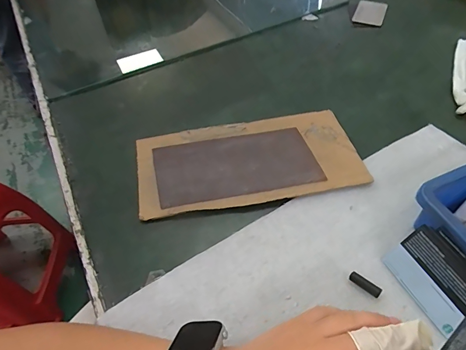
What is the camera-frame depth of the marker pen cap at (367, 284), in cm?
32.4
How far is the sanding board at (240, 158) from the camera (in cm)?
42.8
